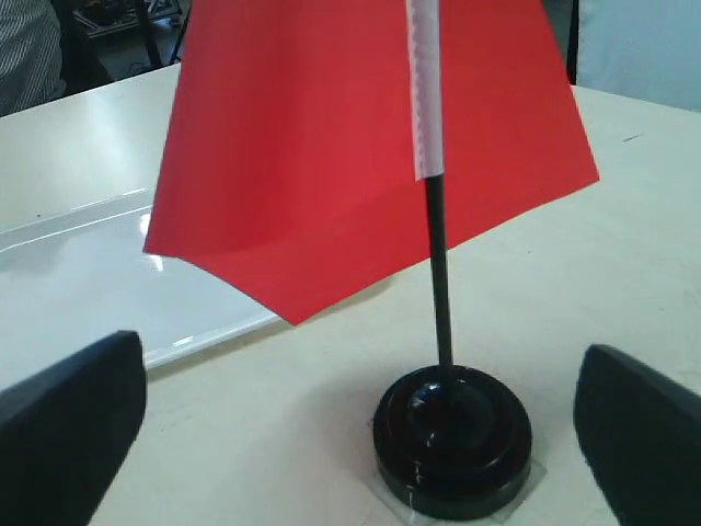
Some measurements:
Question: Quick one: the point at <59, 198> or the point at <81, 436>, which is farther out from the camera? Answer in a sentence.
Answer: The point at <59, 198> is deeper.

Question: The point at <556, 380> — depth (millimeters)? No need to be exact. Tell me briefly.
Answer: Looks like 106 mm.

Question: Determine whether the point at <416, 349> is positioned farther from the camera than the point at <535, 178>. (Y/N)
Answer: Y

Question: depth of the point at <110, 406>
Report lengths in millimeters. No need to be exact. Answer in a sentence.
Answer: The depth is 85 mm.

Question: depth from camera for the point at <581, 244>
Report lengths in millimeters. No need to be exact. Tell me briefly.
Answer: Somewhere near 318 mm.

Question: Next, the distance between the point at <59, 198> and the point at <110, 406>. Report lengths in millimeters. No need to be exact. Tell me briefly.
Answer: Estimated: 423 mm.

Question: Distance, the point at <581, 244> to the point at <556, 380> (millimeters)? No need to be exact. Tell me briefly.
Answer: About 233 mm.

